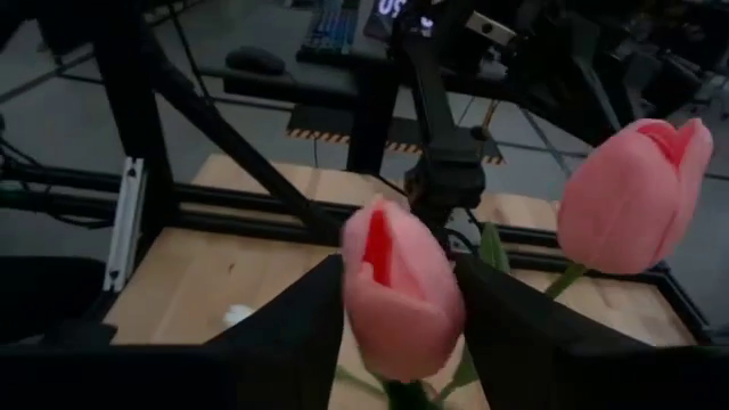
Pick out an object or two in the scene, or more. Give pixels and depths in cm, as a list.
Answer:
- pink tulip [398,289]: 8.6 cm

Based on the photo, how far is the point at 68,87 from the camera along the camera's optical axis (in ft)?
7.906

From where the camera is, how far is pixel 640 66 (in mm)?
238

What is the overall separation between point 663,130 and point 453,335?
0.096 m

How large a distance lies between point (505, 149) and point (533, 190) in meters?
0.456

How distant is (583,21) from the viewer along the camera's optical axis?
217 mm

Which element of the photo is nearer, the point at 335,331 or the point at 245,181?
the point at 335,331

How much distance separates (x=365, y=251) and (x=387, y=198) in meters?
0.518

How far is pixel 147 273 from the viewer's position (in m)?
0.432

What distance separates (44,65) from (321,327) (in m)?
3.505

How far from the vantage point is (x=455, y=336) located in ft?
0.298

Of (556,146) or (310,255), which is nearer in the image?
(310,255)

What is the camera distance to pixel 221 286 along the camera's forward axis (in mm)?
434

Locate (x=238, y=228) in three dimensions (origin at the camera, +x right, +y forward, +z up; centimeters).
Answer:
(-17.4, 49.5, -2.9)

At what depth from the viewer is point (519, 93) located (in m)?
0.233

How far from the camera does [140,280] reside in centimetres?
42.4

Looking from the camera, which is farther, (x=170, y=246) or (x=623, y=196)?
(x=170, y=246)

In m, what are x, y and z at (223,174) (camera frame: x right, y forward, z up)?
(-0.230, 0.588, 0.051)
